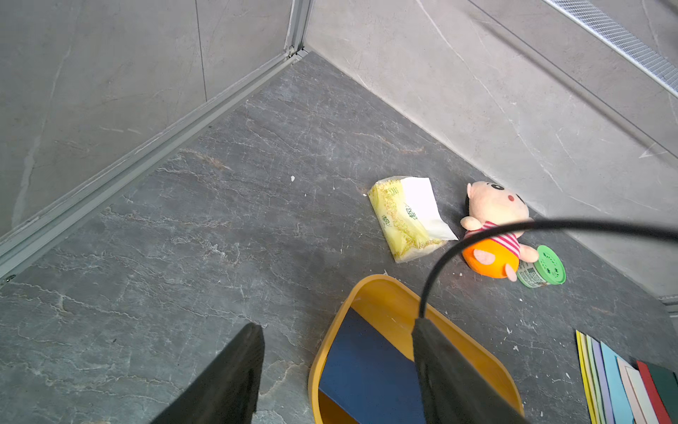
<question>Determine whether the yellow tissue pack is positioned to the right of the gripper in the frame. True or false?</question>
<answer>True.</answer>
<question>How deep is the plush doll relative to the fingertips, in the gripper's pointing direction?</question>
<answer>About 309 millimetres.</answer>
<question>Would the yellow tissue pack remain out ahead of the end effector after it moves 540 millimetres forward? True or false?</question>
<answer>False.</answer>
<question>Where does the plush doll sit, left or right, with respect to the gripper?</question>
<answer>Right.</answer>
